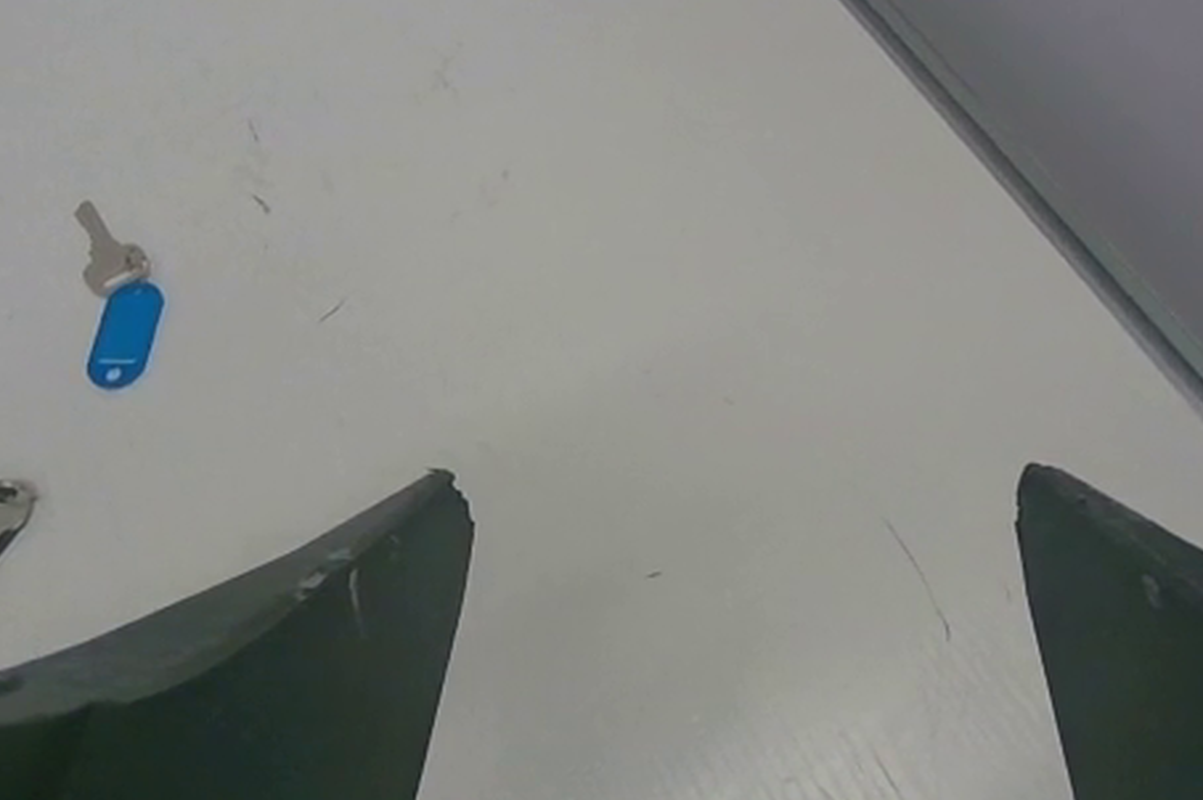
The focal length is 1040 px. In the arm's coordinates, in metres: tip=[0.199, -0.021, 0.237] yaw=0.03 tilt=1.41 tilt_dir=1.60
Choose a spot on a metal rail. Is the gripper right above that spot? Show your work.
Metal rail: pixel (1013, 165)
Going straight down, the gripper lands at: (728, 769)
Error right in the picture ~ 0.129 m
Error up in the picture ~ 0.270 m
Picture right, in the arm's axes = (cos(yaw), sin(yaw)) = (cos(0.03), sin(0.03)) = (1.000, 0.030)
Picture up, in the arm's axes = (-sin(yaw), cos(yaw)) = (-0.030, 1.000)
Move = error right * picture right + error up * picture up = 0.129 * (1.000, 0.030) + 0.270 * (-0.030, 1.000) = (0.121, 0.274) m
New position = tip + move = (0.199, -0.021) + (0.121, 0.274) = (0.320, 0.253) m
Distance to move = sqrt(0.121**2 + 0.274**2) = 0.300 m
Lined up (within 0.02 m)? 0.300 >= 0.02, so no
